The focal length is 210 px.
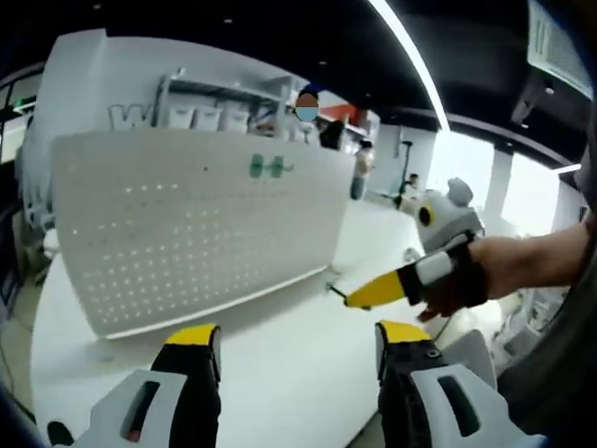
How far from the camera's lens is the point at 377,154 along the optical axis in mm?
5032

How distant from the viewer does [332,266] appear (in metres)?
0.722

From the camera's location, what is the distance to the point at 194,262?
1.178 ft

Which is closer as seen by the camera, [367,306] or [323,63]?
[367,306]

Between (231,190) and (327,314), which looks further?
(327,314)

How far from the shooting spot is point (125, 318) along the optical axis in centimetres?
27.3

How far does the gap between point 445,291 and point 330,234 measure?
487 mm

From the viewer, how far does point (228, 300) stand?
1.473 ft

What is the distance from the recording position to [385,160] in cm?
489.6

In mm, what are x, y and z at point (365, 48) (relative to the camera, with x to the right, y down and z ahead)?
(937, -2443, 2109)

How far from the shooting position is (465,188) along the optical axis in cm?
18.8

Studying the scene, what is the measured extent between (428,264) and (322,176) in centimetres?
41.0

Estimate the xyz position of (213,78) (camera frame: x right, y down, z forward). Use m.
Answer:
(-1.124, -1.950, 2.203)

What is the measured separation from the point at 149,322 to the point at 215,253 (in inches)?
8.17

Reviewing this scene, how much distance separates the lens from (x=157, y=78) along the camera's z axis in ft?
5.590

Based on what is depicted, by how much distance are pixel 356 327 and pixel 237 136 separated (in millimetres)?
474

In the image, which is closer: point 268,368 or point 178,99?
point 268,368

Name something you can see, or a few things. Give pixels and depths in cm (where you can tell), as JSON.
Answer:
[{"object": "white perforated mounting plate", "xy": [192, 221], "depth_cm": 33.3}, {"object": "white table", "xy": [292, 382], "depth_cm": 29.1}, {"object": "small hook", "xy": [331, 287]}]
